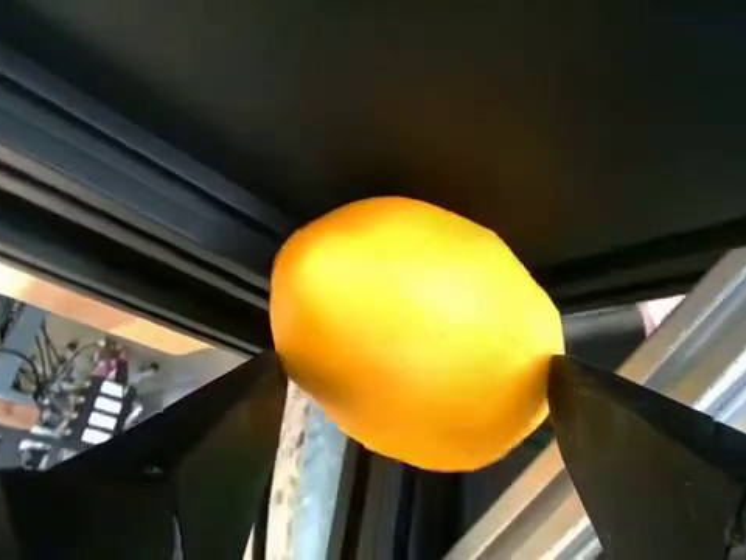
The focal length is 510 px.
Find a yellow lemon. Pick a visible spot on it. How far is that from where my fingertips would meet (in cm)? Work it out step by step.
Where the fingertips would meet: at (401, 373), depth ≈ 11.0 cm
Yellow lemon: at (417, 318), depth ≈ 9.9 cm
Forward = object depth - fingertip depth = 9.9 - 11.0 = -1.1 cm
Right of the fingertips ≈ 0.2 cm
Down from the fingertips ≈ -1.3 cm
Total distance = sqrt(forward^2 + right^2 + down^2) = sqrt((-1.1)^2 + 0.2^2 + (-1.3)^2) = 1.7 cm
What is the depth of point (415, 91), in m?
0.099
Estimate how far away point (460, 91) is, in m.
0.097
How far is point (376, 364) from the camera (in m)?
0.101
